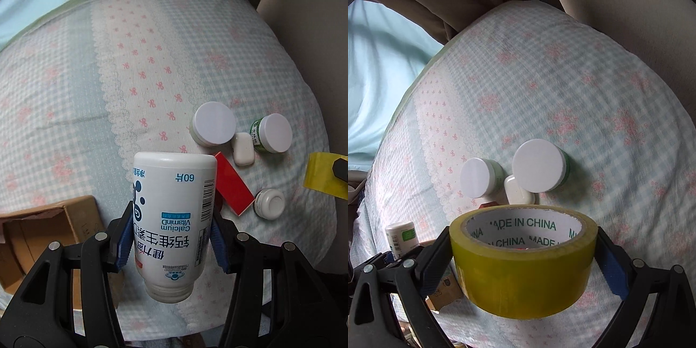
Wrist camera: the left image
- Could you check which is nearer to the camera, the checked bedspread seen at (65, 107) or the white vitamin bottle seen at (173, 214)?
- The white vitamin bottle.
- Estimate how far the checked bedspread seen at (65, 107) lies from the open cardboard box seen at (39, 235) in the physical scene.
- About 10.5 in.
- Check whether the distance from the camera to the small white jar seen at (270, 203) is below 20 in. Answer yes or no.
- Yes.
